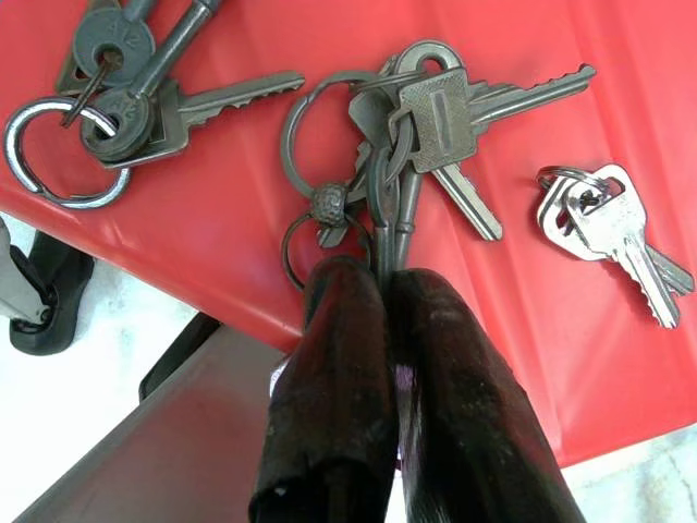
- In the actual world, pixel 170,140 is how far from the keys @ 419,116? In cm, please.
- 5.6 cm
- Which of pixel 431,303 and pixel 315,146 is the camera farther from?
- Pixel 315,146
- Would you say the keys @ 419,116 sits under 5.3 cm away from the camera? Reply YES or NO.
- NO
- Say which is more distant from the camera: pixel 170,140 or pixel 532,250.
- Pixel 532,250
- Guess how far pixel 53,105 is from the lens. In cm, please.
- 9.0 cm
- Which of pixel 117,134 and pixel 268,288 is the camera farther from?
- Pixel 268,288
